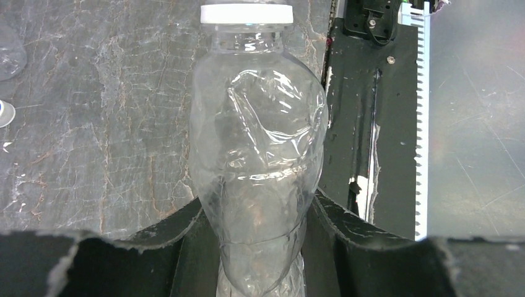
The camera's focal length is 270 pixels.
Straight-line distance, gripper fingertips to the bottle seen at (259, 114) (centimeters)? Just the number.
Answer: 7.7
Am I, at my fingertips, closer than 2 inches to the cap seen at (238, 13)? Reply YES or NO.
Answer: NO.
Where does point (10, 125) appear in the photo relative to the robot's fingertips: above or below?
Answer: Above.
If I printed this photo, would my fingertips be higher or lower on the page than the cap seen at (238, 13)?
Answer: Lower.
